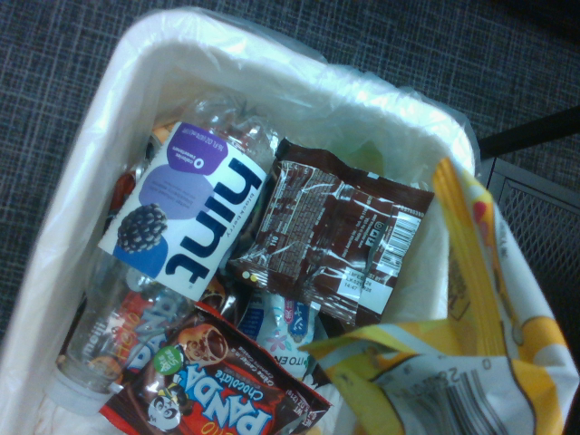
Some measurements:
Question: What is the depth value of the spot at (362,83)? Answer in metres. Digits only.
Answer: 0.321

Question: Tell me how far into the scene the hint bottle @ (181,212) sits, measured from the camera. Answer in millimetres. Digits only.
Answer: 312

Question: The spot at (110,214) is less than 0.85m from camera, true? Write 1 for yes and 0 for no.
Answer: 1

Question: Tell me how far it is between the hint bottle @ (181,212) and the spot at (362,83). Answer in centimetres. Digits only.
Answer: 12.9

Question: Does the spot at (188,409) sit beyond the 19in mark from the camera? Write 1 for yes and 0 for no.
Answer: 0

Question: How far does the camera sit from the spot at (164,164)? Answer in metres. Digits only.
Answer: 0.321

